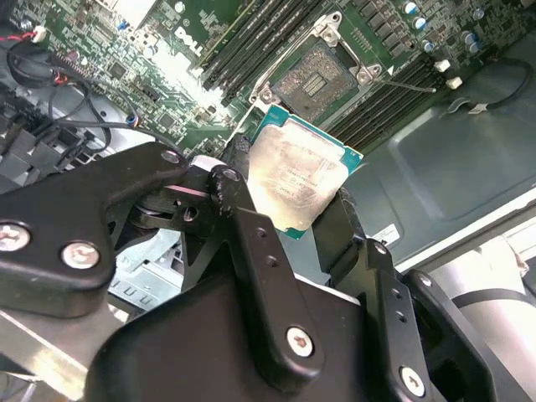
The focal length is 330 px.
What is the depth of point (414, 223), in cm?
23.9
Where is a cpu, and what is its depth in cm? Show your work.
Pixel: (301, 179)
Edge pixels: (251, 150), (332, 199)
Size in the image = sqrt((332 - 251)**2 + (199 - 150)**2) = 95 px
Physical size ~ 4.2 cm
Depth = focal length * physical size / size in the image = 330 * 4.2 / 95 = 14.6 cm
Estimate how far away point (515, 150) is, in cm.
21.6
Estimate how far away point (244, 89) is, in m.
0.30
